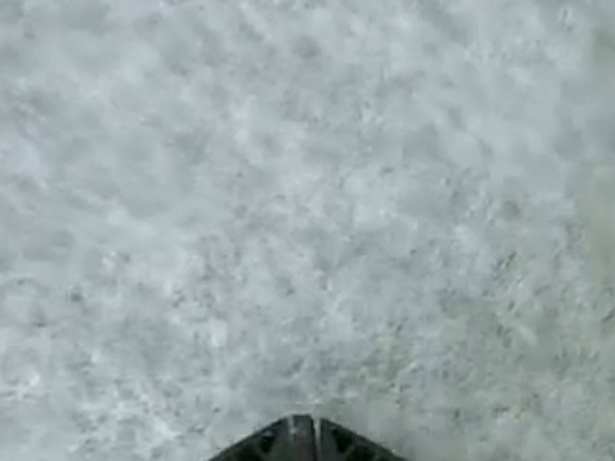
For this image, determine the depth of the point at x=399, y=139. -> 5.3 in
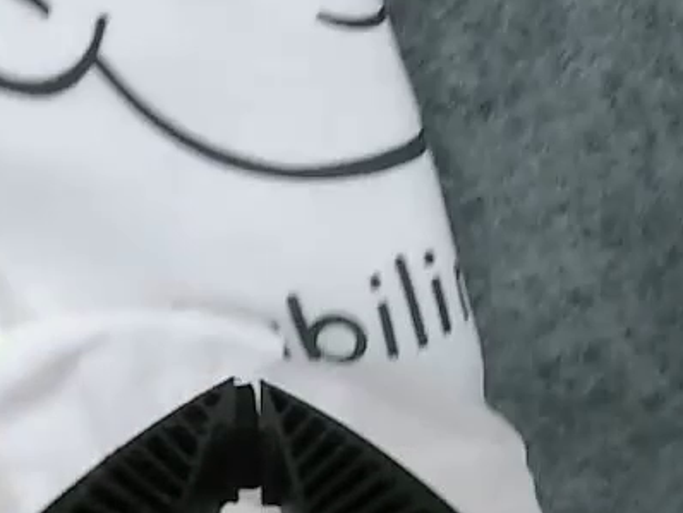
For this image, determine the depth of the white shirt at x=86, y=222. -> 6.2 in
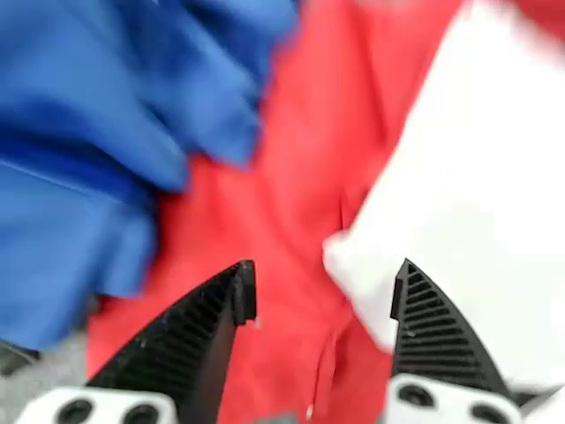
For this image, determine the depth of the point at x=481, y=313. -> 7.8 in
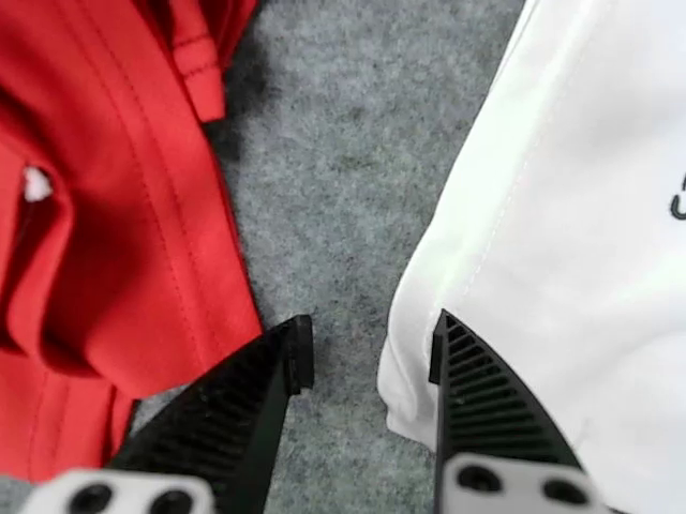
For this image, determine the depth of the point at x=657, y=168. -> 5.2 in
